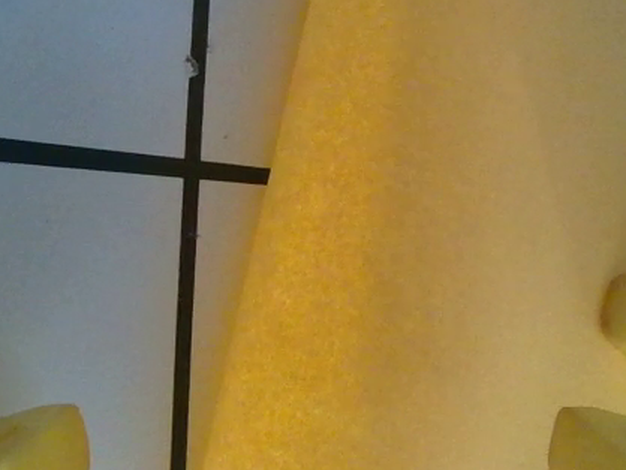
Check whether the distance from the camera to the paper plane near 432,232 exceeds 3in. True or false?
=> True.
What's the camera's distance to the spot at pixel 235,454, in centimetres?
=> Somewhere near 12.6cm.
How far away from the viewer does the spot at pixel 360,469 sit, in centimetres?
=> 12.4cm or so.
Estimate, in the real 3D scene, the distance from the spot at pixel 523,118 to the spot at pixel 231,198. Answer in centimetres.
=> 7.2cm
